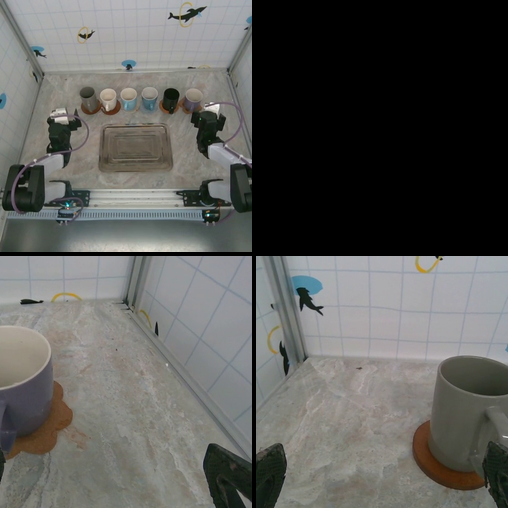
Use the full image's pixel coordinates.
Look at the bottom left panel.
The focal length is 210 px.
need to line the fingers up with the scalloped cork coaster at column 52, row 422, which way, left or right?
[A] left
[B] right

[A]

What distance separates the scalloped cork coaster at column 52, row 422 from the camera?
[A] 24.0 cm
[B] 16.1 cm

[A]

